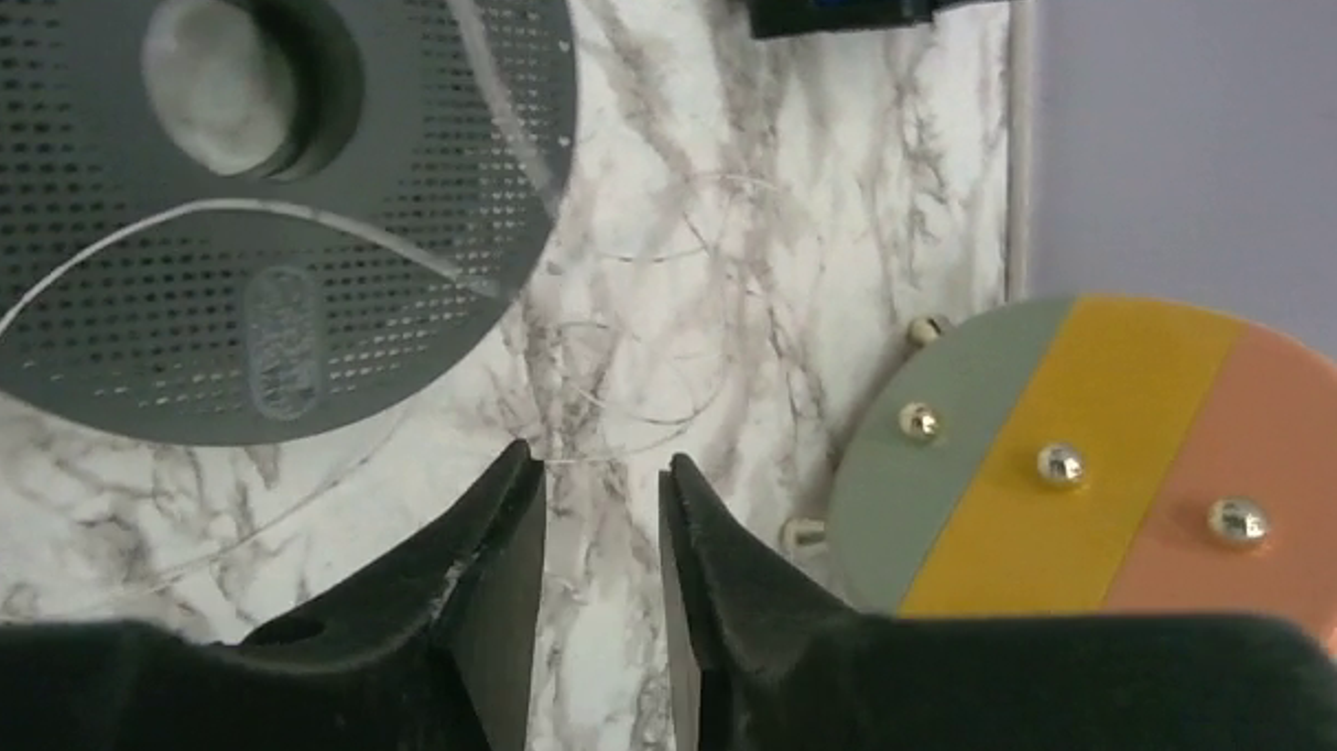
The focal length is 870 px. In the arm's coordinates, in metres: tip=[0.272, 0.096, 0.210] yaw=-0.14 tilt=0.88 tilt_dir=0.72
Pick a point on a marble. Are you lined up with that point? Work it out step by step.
Marble: at (776, 201)
Where the gripper would land if it went straight down: (336, 346)
Error right in the image ≈ 0.255 m
Error up in the image ≈ 0.028 m
Image right, in the arm's axes = (cos(yaw), sin(yaw)) = (cos(-0.14), sin(-0.14)) = (0.990, -0.140)
Image up, in the arm's axes = (-sin(yaw), cos(yaw)) = (0.140, 0.990)
Move = error right × image right + error up × image up = 0.255 × (0.990, -0.140) + 0.028 × (0.140, 0.990) = (0.256, -0.008) m
Goal = tip + move = (0.272, 0.096) + (0.256, -0.008) = (0.528, 0.088) m
Length of the move = √(0.256² + (-0.008)²) = 0.256 m
Lined up (within 0.02 m)? 0.256 ≥ 0.02, so no
